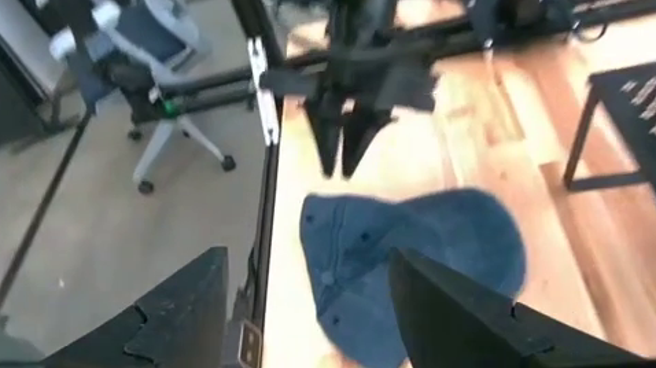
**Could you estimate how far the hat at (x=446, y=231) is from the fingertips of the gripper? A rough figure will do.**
The fingertips are 38 centimetres from the hat at (x=446, y=231).

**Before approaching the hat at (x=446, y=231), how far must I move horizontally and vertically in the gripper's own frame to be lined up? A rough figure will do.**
In the gripper frame, pointing the fingers straight at the hat at (x=446, y=231) calls for a shift of 16 centimetres to the right and 14 centimetres down.

